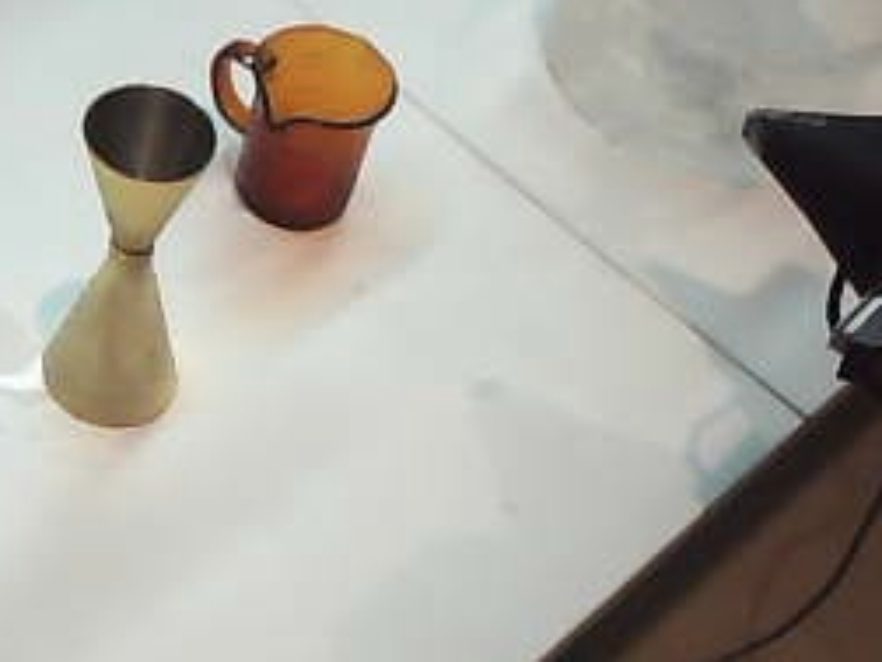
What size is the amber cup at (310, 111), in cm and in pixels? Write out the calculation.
True size ≈ 7.6 cm
Opposite edges: (290, 30), (337, 213)
Apparent size = √((337 − 290)² + (213 − 30)²) = 189 px
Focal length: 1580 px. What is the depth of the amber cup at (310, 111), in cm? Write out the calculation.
Depth = focal length × true size / apparent size = 1580 × 7.6 / 189 = 63.5 cm
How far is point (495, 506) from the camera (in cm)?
60.5
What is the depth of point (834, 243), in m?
0.559
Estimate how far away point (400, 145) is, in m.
0.707
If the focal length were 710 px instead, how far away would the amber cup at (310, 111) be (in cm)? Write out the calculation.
Depth = focal length × true size / apparent size = 710 × 7.6 / 189 = 28.6 cm
